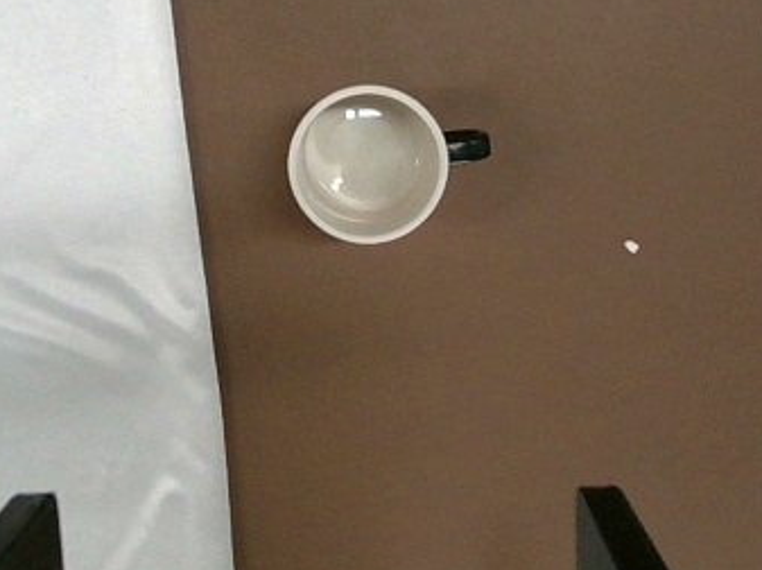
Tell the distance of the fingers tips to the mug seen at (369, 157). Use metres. 0.443
